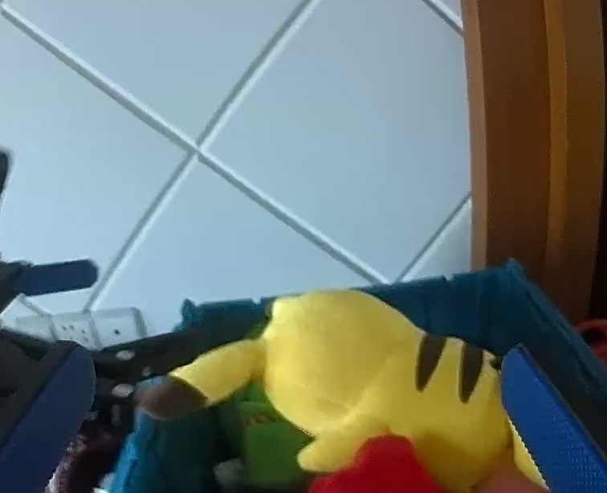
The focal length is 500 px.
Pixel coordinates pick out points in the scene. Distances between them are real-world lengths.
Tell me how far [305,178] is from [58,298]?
1.664ft

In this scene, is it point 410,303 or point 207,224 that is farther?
point 207,224

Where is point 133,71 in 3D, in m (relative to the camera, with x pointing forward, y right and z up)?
(0.710, -0.268, 0.270)

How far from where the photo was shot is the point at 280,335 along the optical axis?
0.38 m

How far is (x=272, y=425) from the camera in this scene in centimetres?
44.6

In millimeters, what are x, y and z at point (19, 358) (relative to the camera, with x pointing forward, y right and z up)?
(182, -120, -50)

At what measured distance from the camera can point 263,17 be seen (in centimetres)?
70.1

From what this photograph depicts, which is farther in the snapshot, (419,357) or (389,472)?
(419,357)

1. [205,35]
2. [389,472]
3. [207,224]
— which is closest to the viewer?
[389,472]

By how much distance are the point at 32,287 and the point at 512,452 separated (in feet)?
1.12

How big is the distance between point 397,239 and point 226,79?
0.40 metres

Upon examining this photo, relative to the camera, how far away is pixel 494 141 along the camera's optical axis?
2.295 ft

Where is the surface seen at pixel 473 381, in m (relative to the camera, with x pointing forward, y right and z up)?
(0.334, 0.122, -0.100)

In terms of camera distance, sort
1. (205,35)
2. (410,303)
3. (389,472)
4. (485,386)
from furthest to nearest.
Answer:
(205,35) → (410,303) → (485,386) → (389,472)

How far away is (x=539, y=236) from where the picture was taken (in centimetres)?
77.2

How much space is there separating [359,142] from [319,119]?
77 millimetres

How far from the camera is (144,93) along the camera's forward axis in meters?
0.72

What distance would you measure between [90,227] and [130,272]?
0.11 metres

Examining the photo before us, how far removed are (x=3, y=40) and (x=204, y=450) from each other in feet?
2.29

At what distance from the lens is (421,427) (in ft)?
1.05

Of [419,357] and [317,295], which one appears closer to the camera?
[419,357]

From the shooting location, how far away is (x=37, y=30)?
0.66m

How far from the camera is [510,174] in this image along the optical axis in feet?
2.38
